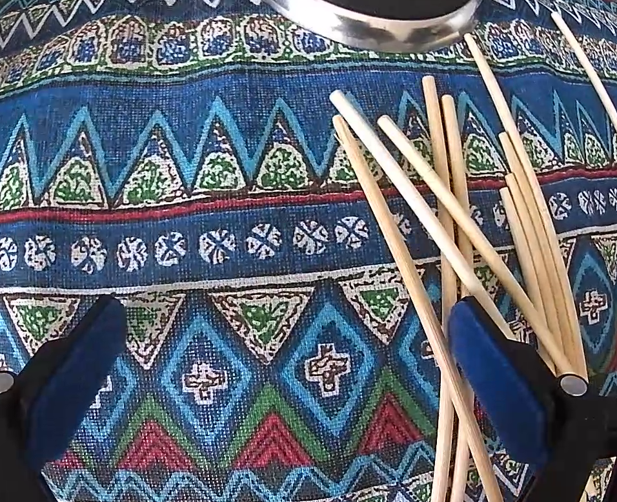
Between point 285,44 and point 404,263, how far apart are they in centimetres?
9.2

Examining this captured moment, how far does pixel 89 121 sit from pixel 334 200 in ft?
0.302

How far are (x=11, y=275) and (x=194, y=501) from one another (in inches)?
3.82

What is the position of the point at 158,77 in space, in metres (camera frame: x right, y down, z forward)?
(-0.056, -0.063, 0.130)

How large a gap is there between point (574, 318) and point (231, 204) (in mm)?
134

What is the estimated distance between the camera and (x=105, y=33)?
0.419 feet

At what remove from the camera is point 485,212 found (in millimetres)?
133

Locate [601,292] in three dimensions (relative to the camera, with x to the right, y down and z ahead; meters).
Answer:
(0.122, 0.023, 0.132)

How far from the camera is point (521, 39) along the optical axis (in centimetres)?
15.1

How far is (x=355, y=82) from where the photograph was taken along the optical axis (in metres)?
0.137

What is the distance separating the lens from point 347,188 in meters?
0.129

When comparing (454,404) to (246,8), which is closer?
(454,404)

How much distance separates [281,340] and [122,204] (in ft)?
0.219

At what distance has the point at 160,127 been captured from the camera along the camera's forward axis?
127mm

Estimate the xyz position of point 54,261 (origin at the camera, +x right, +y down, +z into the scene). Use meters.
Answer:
(-0.084, 0.006, 0.113)

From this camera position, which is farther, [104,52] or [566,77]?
[566,77]

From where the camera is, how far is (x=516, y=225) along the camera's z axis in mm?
131

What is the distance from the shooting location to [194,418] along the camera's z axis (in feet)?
0.365

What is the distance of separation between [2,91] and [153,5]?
7.6 cm

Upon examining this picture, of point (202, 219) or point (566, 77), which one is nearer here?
point (202, 219)

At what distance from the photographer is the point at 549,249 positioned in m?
0.131
